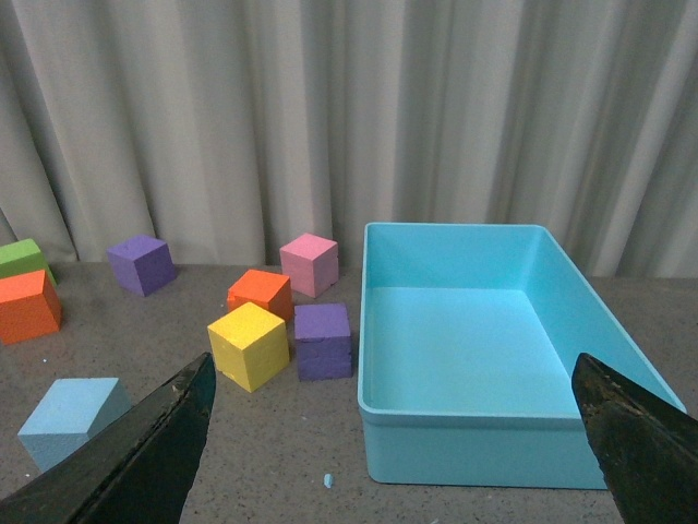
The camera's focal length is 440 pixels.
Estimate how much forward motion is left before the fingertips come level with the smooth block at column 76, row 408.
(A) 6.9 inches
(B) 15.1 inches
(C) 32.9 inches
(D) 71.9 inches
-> A
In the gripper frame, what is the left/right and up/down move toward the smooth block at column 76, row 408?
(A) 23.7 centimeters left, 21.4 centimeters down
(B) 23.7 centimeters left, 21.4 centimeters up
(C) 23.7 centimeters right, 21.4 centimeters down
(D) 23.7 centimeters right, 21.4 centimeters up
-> A
